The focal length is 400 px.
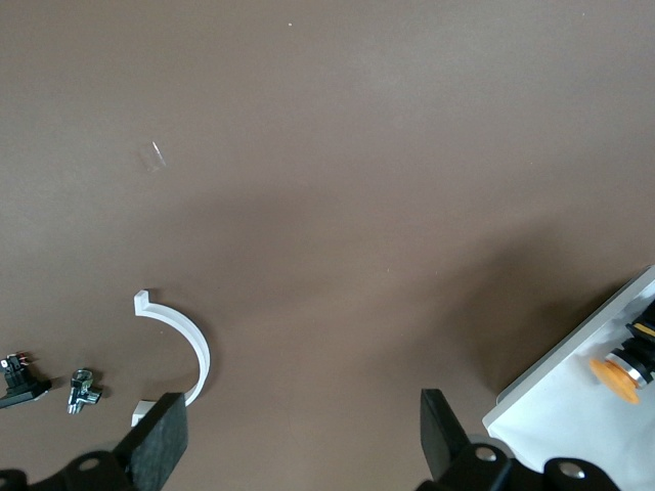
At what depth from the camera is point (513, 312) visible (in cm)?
53.5

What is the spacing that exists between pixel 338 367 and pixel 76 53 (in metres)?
0.485

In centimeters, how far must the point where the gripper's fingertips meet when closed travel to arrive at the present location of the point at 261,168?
34.7

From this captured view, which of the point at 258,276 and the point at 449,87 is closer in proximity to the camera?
the point at 449,87

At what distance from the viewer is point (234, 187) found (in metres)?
0.470

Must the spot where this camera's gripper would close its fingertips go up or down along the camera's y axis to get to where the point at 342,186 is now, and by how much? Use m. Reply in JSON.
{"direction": "up", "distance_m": 0.138}

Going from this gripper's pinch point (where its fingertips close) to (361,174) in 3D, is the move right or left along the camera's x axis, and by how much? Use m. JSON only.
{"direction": "right", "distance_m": 0.047}

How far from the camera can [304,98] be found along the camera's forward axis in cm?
44.6

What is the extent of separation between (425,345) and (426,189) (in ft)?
0.699

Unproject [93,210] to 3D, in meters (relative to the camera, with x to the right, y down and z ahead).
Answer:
(-0.283, -0.048, 0.470)

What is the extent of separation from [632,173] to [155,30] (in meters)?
0.583

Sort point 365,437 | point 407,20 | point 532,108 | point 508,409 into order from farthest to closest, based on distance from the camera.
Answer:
point 365,437, point 508,409, point 532,108, point 407,20

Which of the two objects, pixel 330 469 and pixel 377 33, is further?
pixel 330 469

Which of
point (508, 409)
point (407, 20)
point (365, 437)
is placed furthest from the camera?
point (365, 437)

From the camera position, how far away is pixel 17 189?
459 mm

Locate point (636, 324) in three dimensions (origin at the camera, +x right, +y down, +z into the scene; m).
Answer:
(0.367, 0.090, 0.472)

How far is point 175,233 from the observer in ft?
1.583

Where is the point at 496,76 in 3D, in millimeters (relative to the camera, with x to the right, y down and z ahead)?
(189, -198, 448)

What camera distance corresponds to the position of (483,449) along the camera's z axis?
0.103 m

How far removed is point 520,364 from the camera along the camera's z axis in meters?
0.559

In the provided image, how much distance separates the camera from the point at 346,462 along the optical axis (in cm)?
59.4

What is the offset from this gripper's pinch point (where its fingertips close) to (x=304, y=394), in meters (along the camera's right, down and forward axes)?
(-0.026, 0.140, 0.391)

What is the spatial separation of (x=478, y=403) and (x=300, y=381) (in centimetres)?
26.2

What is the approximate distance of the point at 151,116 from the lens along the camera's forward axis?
44.3 centimetres

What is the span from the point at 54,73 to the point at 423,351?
1.813 ft

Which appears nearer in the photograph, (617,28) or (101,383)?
(617,28)

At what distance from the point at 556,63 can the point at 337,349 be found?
0.436 meters
